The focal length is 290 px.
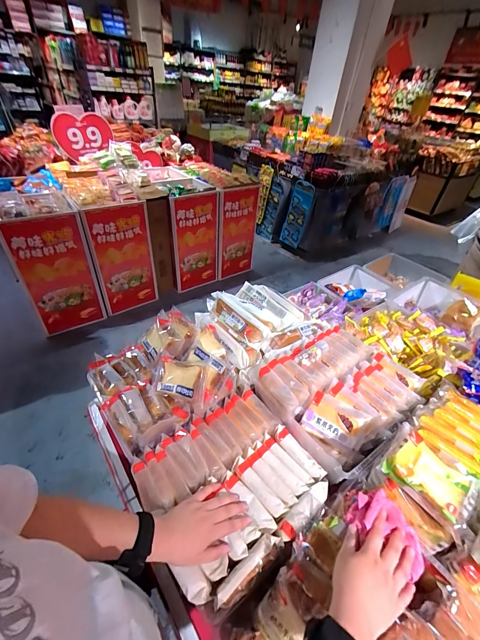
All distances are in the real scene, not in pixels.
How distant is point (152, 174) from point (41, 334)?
4.111 feet

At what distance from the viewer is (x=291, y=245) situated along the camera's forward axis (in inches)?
110.85

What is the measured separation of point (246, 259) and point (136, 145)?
43.62 inches

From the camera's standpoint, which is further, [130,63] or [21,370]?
[130,63]

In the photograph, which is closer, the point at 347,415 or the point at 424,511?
the point at 424,511

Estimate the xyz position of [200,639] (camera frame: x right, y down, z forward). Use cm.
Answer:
(-6.9, 55.8, 49.8)

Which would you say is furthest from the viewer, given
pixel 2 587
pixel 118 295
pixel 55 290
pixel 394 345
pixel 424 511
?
pixel 118 295

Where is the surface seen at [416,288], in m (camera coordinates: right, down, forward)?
(0.668, -0.121, 1.079)

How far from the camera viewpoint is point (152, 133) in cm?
196.7

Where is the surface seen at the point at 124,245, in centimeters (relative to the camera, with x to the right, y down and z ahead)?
(-69.0, -44.2, 170.2)

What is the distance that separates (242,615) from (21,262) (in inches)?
67.34

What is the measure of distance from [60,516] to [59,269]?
1.516 metres

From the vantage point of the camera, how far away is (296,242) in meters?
2.803

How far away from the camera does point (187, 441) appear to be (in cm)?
60.2

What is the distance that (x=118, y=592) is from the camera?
1.052ft

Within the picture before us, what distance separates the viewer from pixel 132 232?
165.7cm

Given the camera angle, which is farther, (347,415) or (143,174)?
(143,174)

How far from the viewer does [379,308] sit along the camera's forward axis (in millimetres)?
944

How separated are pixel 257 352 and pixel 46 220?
1.305 m

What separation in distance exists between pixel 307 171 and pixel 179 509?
2672 mm

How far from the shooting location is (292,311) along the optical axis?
0.867 metres

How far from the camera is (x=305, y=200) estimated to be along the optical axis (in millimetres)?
2615

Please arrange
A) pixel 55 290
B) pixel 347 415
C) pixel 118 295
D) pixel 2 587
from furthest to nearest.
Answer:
pixel 118 295 → pixel 55 290 → pixel 347 415 → pixel 2 587
